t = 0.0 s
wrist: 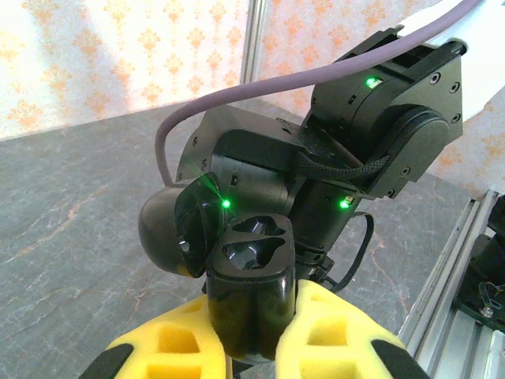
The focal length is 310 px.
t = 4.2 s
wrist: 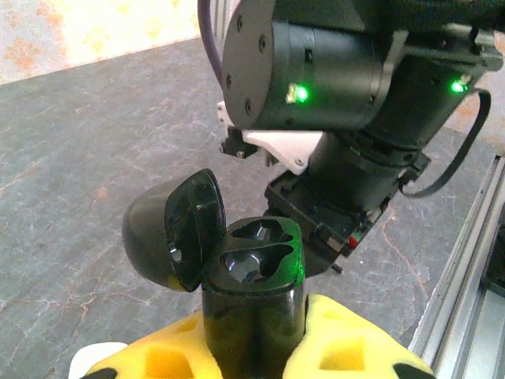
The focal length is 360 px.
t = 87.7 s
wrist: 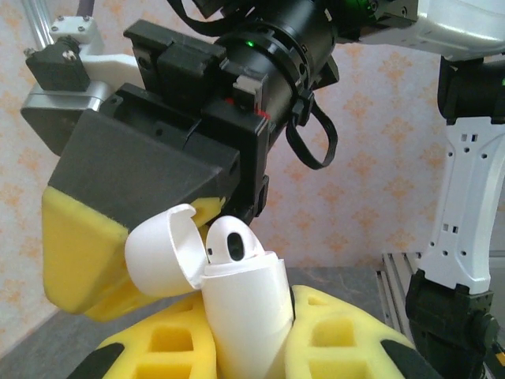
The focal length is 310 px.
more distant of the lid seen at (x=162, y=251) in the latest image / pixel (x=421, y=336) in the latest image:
pixel (x=421, y=336) in the latest image
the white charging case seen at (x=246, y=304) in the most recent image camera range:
6.5cm
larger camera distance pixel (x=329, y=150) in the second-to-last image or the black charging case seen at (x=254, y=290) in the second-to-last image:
pixel (x=329, y=150) in the second-to-last image
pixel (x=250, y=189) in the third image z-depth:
13.7cm
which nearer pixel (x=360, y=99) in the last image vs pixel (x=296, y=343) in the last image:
pixel (x=296, y=343) in the last image
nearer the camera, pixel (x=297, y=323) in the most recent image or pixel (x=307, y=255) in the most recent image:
pixel (x=297, y=323) in the most recent image
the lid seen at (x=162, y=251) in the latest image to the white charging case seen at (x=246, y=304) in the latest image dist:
2.2cm
